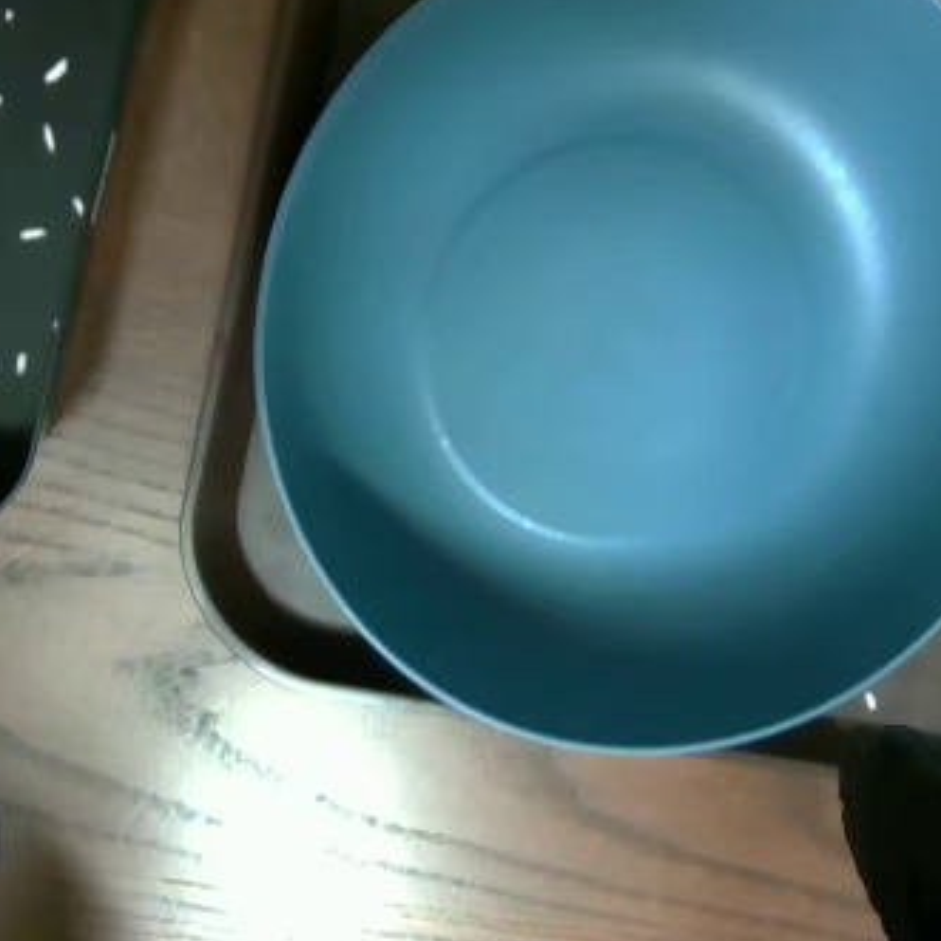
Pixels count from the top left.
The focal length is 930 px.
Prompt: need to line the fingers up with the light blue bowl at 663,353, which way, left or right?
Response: Right.

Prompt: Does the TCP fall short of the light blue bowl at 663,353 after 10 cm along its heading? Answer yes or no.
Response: Yes.

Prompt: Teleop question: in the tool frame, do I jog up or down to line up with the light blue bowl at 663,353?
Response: Down.

